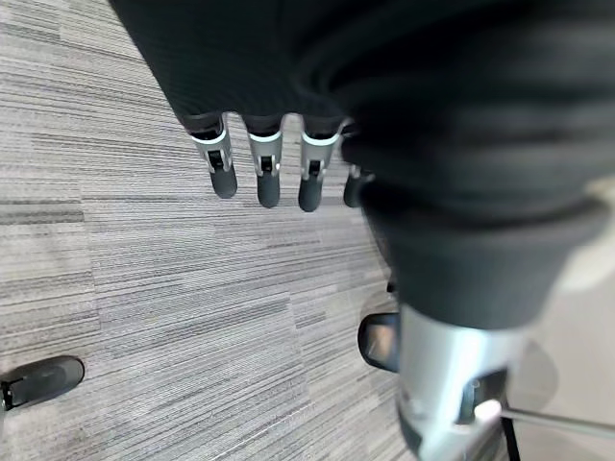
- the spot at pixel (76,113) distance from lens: 0.552m.
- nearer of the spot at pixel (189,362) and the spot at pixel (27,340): The spot at pixel (27,340).
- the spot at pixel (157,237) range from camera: 0.606m.
